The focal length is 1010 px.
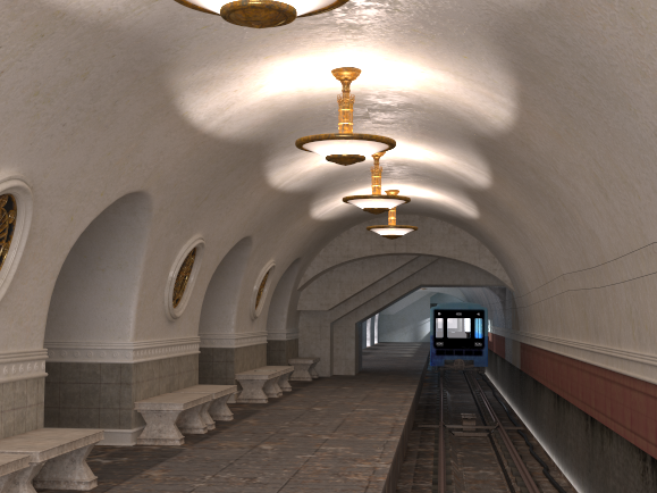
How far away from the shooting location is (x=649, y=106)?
6.51 meters

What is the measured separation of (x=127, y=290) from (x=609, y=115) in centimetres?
658

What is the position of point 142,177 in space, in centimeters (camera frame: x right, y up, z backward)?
(-192, 71, -1035)

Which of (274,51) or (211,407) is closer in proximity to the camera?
(274,51)

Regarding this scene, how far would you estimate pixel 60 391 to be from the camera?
12.1 meters

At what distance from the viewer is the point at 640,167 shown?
7.61 metres

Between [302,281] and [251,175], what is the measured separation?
36.2ft

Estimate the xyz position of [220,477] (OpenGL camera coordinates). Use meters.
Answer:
(-1.03, -2.22, -9.65)

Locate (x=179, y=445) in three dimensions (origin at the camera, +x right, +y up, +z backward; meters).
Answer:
(-1.77, -2.37, -11.96)

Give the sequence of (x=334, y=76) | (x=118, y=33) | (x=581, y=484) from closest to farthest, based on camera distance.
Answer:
1. (x=118, y=33)
2. (x=334, y=76)
3. (x=581, y=484)

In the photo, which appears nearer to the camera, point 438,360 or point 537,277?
point 537,277

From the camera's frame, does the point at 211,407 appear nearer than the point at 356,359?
Yes

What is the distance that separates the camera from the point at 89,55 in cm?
735

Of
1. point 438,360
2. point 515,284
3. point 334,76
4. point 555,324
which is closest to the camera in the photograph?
point 334,76

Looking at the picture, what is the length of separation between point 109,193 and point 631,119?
16.7 feet

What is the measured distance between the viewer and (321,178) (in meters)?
16.5

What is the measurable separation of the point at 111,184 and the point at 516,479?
878 centimetres

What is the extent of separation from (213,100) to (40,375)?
10.2 ft

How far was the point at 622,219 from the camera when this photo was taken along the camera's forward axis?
9140 mm

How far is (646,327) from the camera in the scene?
941 cm

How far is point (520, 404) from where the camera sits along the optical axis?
26.0 metres

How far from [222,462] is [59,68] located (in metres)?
4.99

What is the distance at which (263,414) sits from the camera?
15.9m
